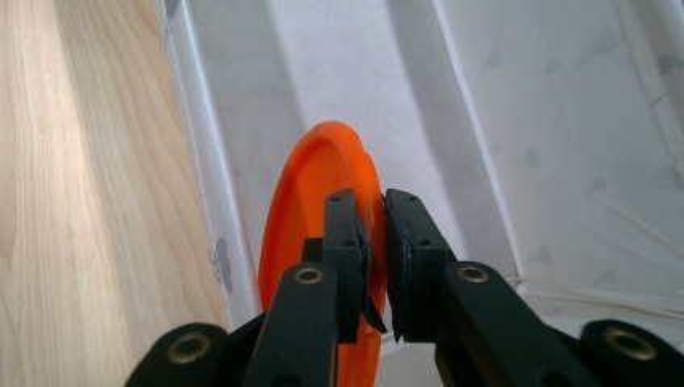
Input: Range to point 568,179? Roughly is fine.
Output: approximately 12 inches
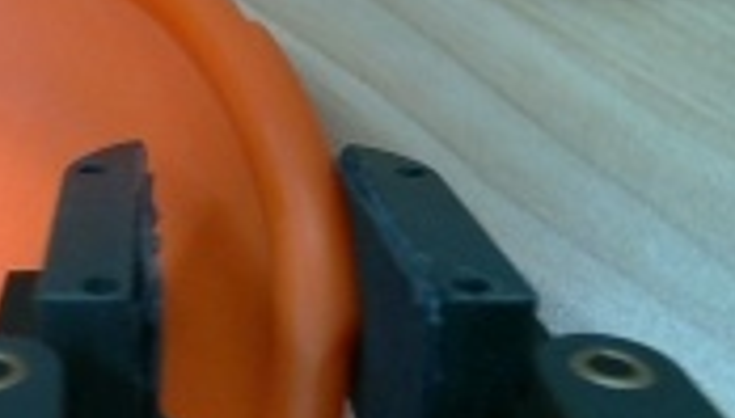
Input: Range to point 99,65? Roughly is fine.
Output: approximately 4 inches
